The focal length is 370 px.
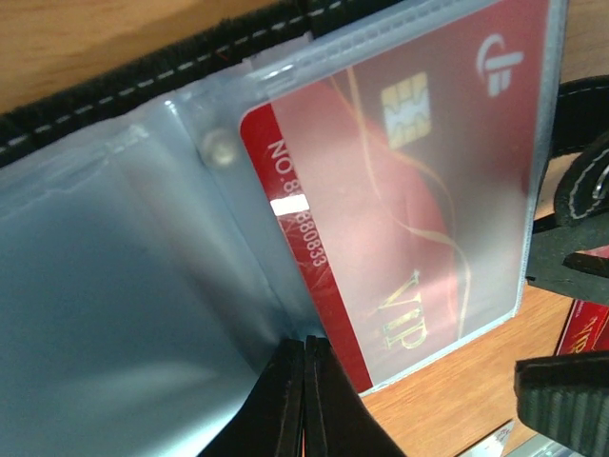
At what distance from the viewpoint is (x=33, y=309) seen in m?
0.056

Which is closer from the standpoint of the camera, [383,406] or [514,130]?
[514,130]

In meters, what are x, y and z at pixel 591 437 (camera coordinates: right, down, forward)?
(0.053, 0.039, 0.068)

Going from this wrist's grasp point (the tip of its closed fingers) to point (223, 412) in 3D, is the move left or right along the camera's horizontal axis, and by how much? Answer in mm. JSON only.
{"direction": "left", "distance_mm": 20}

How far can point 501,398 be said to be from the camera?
0.200m

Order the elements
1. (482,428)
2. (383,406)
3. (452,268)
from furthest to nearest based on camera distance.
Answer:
1. (482,428)
2. (383,406)
3. (452,268)

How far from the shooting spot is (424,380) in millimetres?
147

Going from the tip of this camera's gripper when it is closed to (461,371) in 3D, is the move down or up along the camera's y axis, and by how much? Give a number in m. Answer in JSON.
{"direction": "down", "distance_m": 0.029}

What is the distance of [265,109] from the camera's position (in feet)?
0.172

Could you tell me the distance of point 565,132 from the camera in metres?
0.091

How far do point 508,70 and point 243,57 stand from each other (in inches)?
1.83

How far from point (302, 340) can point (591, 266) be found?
0.273 ft

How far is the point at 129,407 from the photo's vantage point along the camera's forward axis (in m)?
0.075

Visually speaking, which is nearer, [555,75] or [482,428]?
[555,75]

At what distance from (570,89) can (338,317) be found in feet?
0.255

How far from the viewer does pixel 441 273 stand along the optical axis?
3.46 inches

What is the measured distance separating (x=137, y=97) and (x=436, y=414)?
7.04 inches

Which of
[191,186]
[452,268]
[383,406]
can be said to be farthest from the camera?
[383,406]

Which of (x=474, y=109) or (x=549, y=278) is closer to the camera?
(x=474, y=109)

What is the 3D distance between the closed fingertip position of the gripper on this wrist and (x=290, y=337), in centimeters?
1.3

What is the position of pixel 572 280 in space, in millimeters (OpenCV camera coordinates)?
(76, 15, 104)

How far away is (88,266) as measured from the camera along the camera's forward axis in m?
0.056

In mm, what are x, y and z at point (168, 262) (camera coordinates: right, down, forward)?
(-22, 6, 63)

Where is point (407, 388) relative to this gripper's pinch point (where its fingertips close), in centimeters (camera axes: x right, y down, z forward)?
(4.1, 2.9, 4.8)

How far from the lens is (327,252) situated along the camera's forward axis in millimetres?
70

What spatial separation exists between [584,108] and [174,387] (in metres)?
0.113
